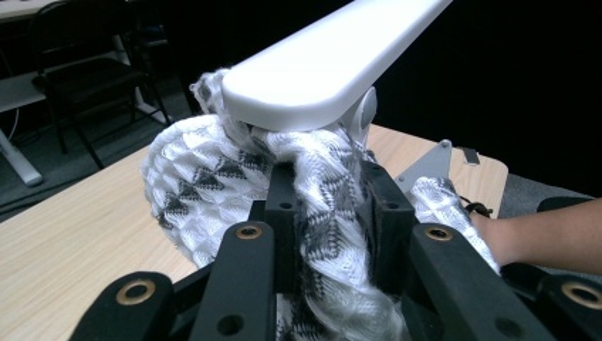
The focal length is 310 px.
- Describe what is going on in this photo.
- A gripper with dark jaws is holding a knitted, patterned fabric over a light wooden table. A smooth white object sits above the fabric, and a person's arm reaches in from the right. Behind the table are a chair and a dark backdrop.
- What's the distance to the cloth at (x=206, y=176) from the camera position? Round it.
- 13 cm
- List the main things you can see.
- Gripper jaws, knitted fabric, smooth white object, table, person's arm, chair
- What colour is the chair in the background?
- The chair is black.
